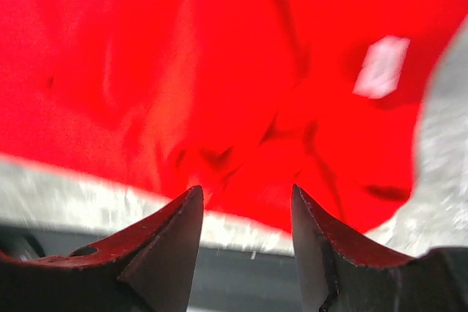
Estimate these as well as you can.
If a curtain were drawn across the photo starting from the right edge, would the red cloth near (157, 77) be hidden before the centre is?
No.
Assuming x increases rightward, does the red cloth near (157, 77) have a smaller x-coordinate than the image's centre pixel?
Yes.
